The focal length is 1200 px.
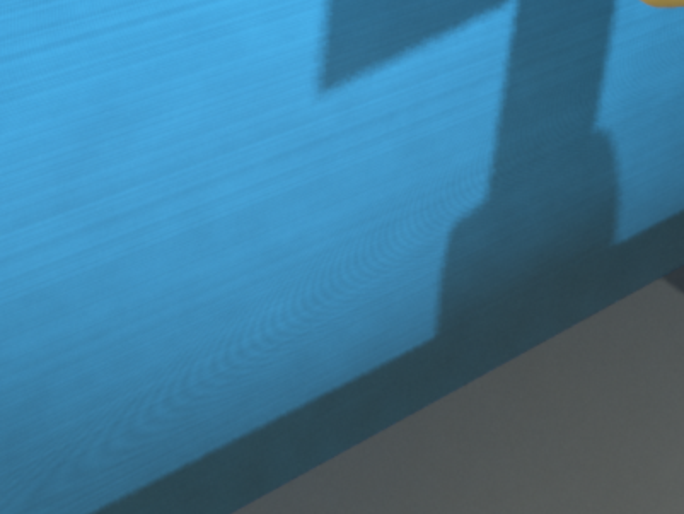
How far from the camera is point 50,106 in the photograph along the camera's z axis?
72.0cm

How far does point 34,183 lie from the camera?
0.752 meters

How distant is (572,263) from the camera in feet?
4.233

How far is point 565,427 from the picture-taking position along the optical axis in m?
0.770

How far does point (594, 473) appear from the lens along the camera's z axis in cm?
74.6
